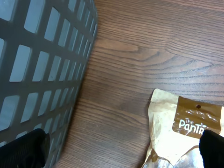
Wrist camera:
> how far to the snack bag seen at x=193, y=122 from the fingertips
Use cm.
18.5 centimetres.
